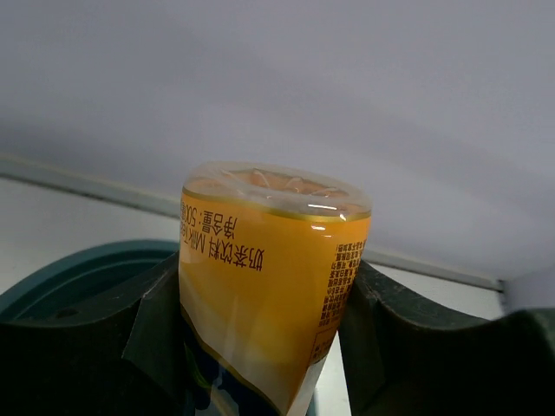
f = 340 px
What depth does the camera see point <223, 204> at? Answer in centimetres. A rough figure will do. I'd estimate 9 cm.
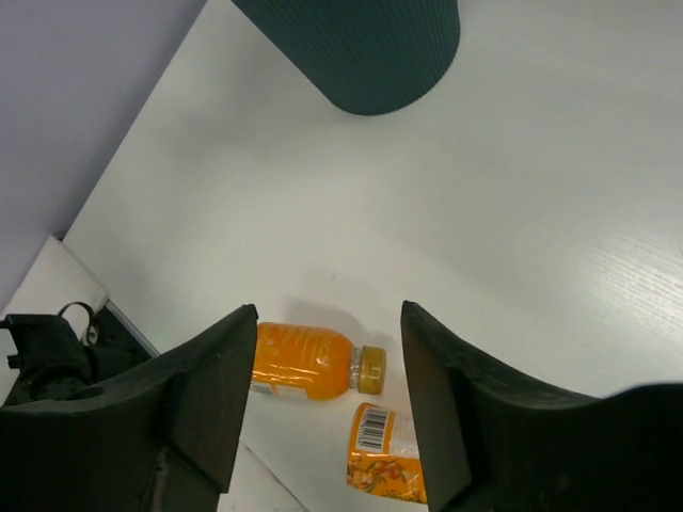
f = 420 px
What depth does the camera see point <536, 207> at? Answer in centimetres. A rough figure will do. I'd estimate 36 cm.
